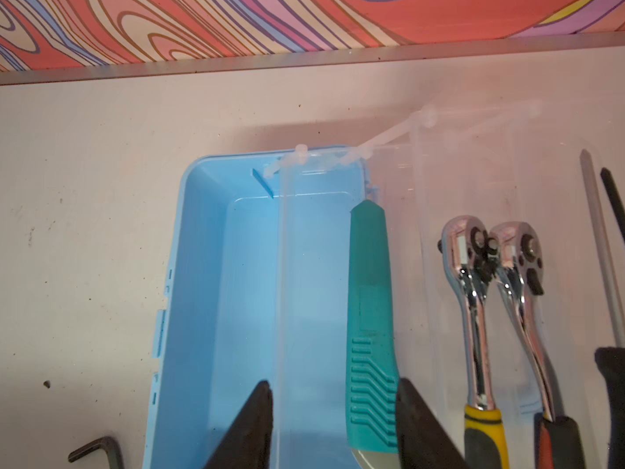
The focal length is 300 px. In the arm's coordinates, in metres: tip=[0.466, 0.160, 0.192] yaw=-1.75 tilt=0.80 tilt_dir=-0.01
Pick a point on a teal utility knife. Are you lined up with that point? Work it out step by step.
Teal utility knife: at (370, 329)
Going straight down, the gripper lands at: (350, 364)
Error right in the picture ~ 0.014 m
Error up in the picture ~ 0.019 m
Picture right, in the arm's axes = (cos(yaw), sin(yaw)) = (cos(-1.75), sin(-1.75)) = (-0.178, -0.984)
Picture up, in the arm's axes = (-sin(yaw), cos(yaw)) = (0.984, -0.178)
Move = error right * picture right + error up * picture up = 0.014 * (-0.178, -0.984) + 0.019 * (0.984, -0.178) = (0.016, -0.017) m
Goal = tip + move = (0.466, 0.160) + (0.016, -0.017) = (0.482, 0.143) m
Length of the move = sqrt(0.016**2 + (-0.017)**2) = 0.023 m
Lined up (within 0.02 m)? 0.023 >= 0.02, so no
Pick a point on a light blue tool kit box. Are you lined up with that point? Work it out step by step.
Light blue tool kit box: at (220, 306)
Going straight down, the gripper lands at: (350, 364)
Error right in the picture ~ -0.133 m
Error up in the picture ~ 0.041 m
Picture right, in the arm's axes = (cos(yaw), sin(yaw)) = (cos(-1.75), sin(-1.75)) = (-0.178, -0.984)
Picture up, in the arm's axes = (-sin(yaw), cos(yaw)) = (0.984, -0.178)
Move = error right * picture right + error up * picture up = -0.133 * (-0.178, -0.984) + 0.041 * (0.984, -0.178) = (0.064, 0.124) m
Goal = tip + move = (0.466, 0.160) + (0.064, 0.124) = (0.530, 0.284) m
Length of the move = sqrt(0.064**2 + 0.124**2) = 0.140 m
Lined up (within 0.02 m)? 0.140 >= 0.02, so no
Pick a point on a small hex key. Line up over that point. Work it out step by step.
Small hex key: at (113, 457)
Going straight down, the gripper lands at: (350, 364)
Error right in the picture ~ -0.222 m
Error up in the picture ~ -0.082 m
Picture right, in the arm's axes = (cos(yaw), sin(yaw)) = (cos(-1.75), sin(-1.75)) = (-0.178, -0.984)
Picture up, in the arm's axes = (-sin(yaw), cos(yaw)) = (0.984, -0.178)
Move = error right * picture right + error up * picture up = -0.222 * (-0.178, -0.984) + (-0.082) * (0.984, -0.178) = (-0.041, 0.233) m
Goal = tip + move = (0.466, 0.160) + (-0.041, 0.233) = (0.425, 0.393) m
Length of the move = sqrt((-0.041)**2 + 0.233**2) = 0.237 m
Lined up before the move (within 0.02 m)? 0.237 >= 0.02, so no
